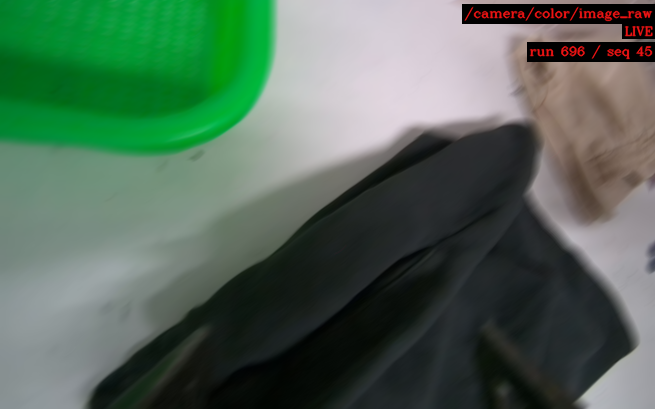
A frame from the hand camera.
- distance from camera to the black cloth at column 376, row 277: 190 mm
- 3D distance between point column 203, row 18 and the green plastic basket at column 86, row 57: 94 mm
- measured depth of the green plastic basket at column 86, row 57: 206 mm
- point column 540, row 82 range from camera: 378 mm
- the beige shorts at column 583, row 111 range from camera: 388 mm
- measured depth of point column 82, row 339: 177 mm
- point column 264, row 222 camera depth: 227 mm
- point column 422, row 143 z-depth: 272 mm
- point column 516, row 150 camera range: 274 mm
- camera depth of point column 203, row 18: 243 mm
